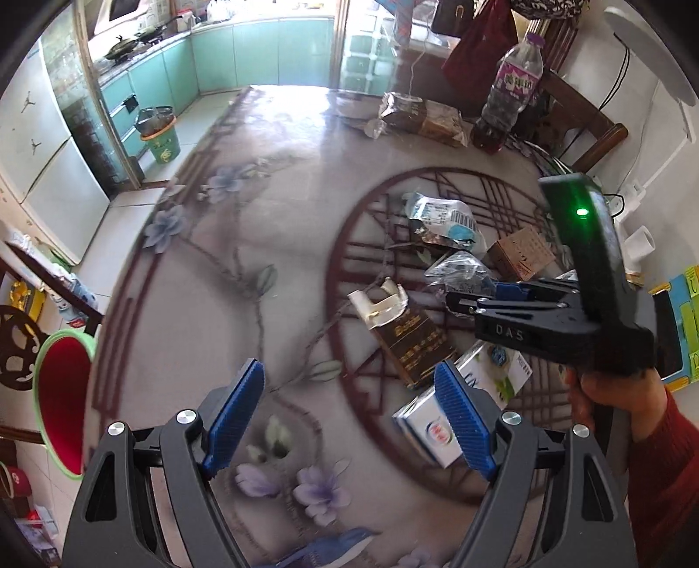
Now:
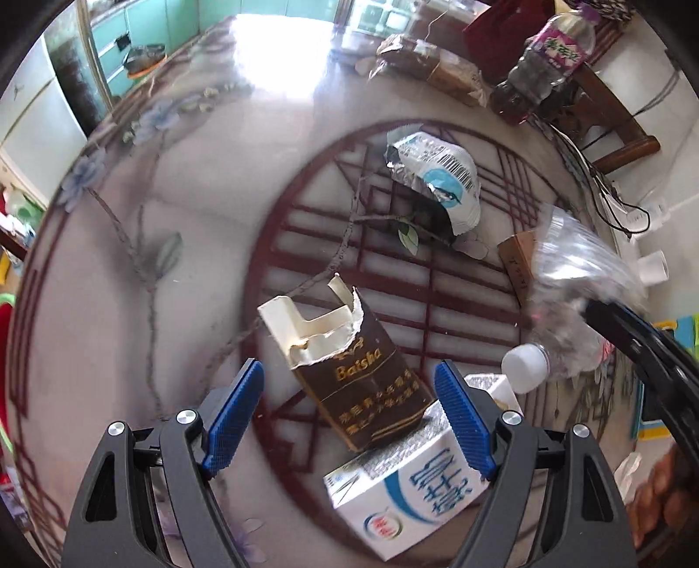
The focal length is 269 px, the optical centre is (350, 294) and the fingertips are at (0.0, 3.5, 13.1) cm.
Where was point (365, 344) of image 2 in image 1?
[411, 312]
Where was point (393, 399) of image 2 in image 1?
[431, 345]
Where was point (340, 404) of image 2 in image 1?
[400, 350]
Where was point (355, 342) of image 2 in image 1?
[405, 311]
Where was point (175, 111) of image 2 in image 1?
[238, 177]
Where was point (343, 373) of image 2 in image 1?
[400, 330]
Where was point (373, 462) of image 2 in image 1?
[424, 392]
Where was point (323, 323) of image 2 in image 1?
[384, 304]
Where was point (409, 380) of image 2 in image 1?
[439, 334]
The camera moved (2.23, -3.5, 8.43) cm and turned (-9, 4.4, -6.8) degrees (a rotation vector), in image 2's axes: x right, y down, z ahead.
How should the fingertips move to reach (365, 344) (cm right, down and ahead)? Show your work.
Match in image 1: (411, 312)
Lens distortion: small
Without the rotation = (411, 312) rotated by (9, -4.4, 6.8) degrees = (390, 276)
Parallax in y = 276 - 344 = -68 px
Pixels from centre = 276 - 294 = -18 px
Depth = (focal length * move down - pixels from centre * move ahead) / parallax = (269 * (-3.5) - (-18) * 8.43) / (-68) = (-941.5 - (-151.74)) / (-68) = -789.76 / (-68) = 11.6 cm
Right of the camera = (x - centre x) * depth / focal length = (365 - 350) * 11.6 / 269 = 0.6 cm
Down from the camera = (y - centre y) * depth / focal length = (344 - 294) * 11.6 / 269 = 2.2 cm
From the fingertips = (right, down, depth) - fingertips = (0.6, 2.2, 11.6) - (0.0, 3.5, 13.1) = (0.6, -1.3, -1.5) cm
Would closing now pinch that exact spot? maybe
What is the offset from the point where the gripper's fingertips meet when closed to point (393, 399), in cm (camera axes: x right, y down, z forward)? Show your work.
Match in image 1: (431, 345)
Lens distortion: small
Without the rotation = (431, 345) rotated by (9, -4.4, 6.8) degrees = (404, 309)
Parallax in y = 309 - 399 = -90 px
Pixels from centre = 309 - 294 = 15 px
Depth = (focal length * move down - pixels from centre * move ahead) / parallax = (269 * (-3.5) - 15 * 8.43) / (-90) = (-941.5 - 126.45) / (-90) = -1067.95 / (-90) = 11.9 cm
Right of the camera: about 2.0 cm
Down from the camera: about 4.9 cm
From the fingertips = (right, down, depth) - fingertips = (2.0, 4.9, 11.9) - (0.0, 3.5, 13.1) = (2.0, 1.4, -1.2) cm
Would closing now pinch that exact spot? maybe
